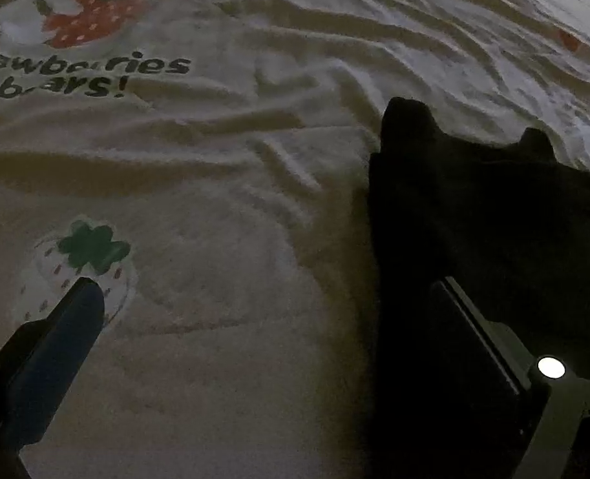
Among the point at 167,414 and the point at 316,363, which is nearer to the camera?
the point at 167,414

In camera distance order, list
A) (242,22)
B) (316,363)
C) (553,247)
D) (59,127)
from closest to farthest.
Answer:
1. (316,363)
2. (59,127)
3. (553,247)
4. (242,22)

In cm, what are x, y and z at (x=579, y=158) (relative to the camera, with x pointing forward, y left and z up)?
(31.1, -28.0, 6.5)

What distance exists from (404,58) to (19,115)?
0.982 feet

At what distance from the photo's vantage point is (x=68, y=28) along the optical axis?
24.6 centimetres

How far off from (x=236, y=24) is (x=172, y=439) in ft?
0.943

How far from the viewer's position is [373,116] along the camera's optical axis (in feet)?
0.859

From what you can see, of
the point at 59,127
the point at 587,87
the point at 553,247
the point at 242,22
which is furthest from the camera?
the point at 587,87

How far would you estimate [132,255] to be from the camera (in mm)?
179

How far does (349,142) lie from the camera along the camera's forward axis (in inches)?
9.63

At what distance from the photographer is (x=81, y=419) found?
13.7 centimetres

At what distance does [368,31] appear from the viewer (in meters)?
0.312

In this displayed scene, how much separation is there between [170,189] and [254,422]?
0.402 ft

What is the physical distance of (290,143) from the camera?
0.762ft

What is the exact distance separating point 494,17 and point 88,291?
0.516m

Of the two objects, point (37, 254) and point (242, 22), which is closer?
point (37, 254)

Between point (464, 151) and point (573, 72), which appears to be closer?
point (464, 151)

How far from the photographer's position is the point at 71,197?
0.183 m

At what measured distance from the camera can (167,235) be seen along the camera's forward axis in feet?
0.617

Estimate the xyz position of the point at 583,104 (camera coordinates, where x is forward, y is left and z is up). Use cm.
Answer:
(36.6, -35.2, 14.1)

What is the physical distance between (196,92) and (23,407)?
0.215 metres

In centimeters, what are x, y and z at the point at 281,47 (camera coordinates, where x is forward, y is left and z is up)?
(27.5, 0.9, 14.4)

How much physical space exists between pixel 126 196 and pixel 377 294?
139mm
